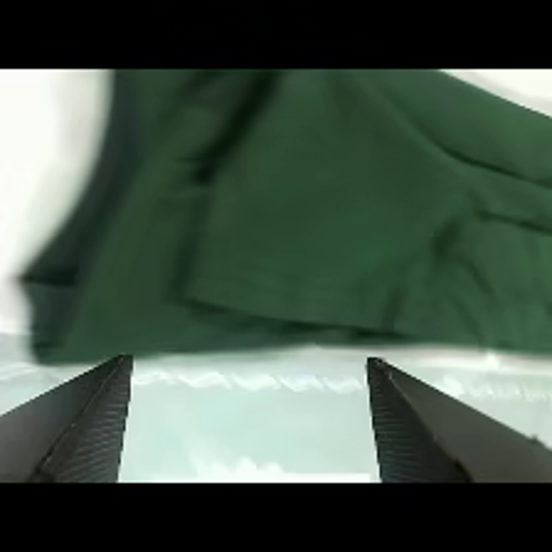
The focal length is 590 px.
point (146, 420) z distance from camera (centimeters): 32.5
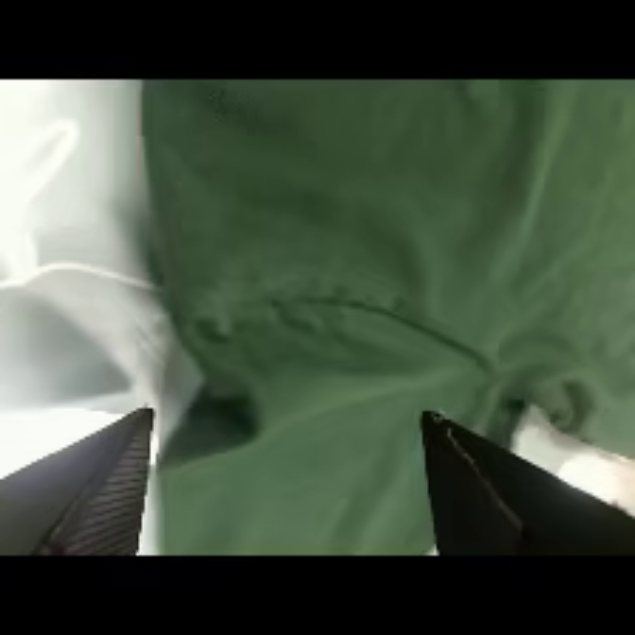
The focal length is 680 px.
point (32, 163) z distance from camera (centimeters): 13.4
